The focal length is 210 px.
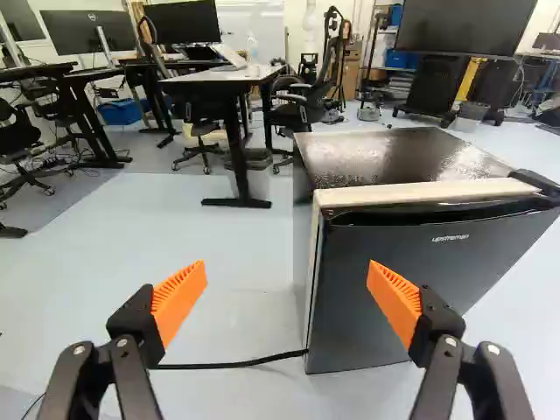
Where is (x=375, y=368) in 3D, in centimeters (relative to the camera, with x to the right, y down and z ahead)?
(33.6, 57.6, 79.1)

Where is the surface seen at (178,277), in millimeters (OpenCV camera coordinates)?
(-79, 43, 150)

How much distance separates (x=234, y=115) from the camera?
1.154 meters

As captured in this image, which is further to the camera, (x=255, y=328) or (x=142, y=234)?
(x=142, y=234)

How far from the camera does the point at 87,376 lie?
0.306 feet

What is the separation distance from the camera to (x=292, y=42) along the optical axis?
3683 millimetres

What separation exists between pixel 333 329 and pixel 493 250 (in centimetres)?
40.0

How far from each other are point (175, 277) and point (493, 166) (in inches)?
24.53

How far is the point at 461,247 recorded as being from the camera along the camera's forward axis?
0.388m

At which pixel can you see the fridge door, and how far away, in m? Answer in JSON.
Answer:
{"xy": [437, 270], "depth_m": 0.428}

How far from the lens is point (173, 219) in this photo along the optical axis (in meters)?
1.485

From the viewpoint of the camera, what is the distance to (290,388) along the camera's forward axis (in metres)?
0.741

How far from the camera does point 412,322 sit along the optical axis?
0.118 metres

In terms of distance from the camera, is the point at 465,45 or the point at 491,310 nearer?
the point at 491,310

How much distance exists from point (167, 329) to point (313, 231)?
320 millimetres

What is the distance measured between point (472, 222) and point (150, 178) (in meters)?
2.322

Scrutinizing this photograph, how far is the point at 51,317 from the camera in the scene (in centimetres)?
91.4

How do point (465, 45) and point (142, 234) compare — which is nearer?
point (142, 234)
